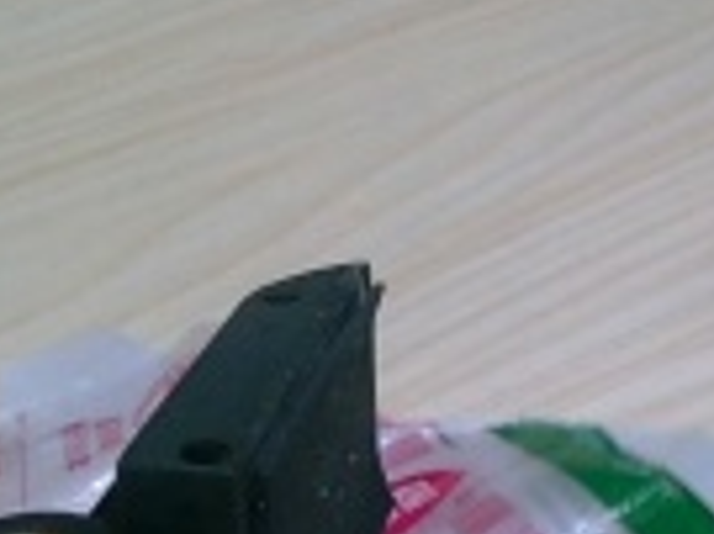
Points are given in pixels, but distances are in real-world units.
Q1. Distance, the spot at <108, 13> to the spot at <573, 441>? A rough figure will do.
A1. 23 centimeters

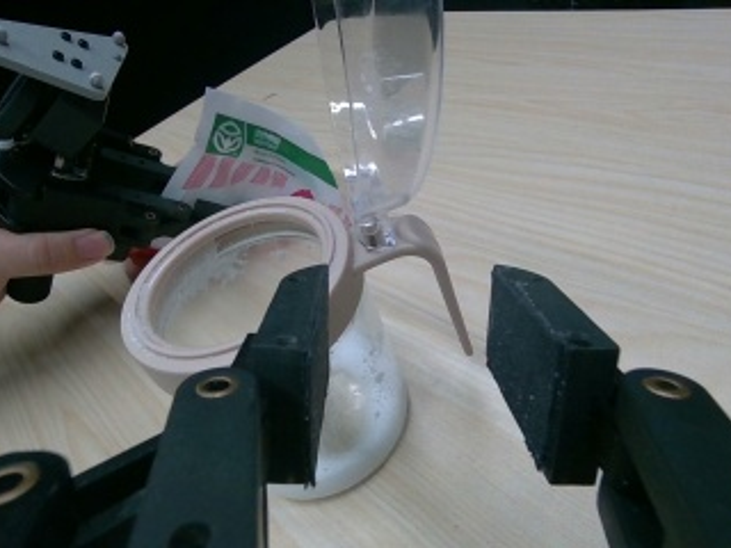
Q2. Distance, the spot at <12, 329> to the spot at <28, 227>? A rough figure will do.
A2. 15 centimeters

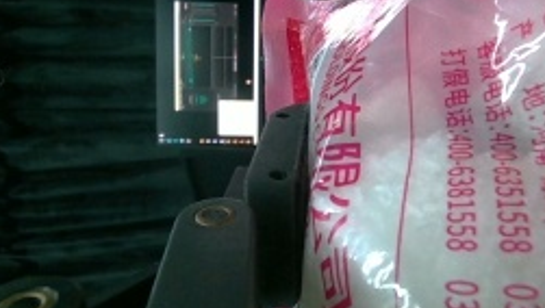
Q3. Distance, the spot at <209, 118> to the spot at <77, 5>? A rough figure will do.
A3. 78 centimeters

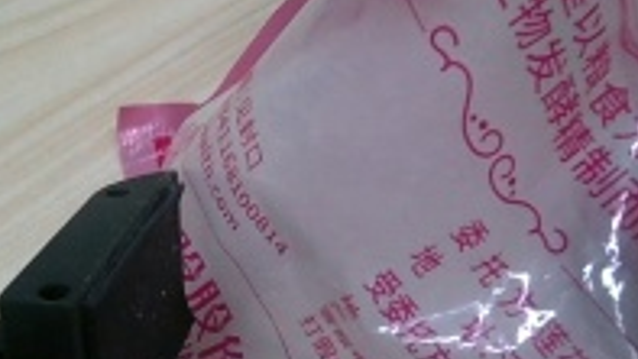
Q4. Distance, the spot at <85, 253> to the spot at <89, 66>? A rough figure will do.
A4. 12 centimeters

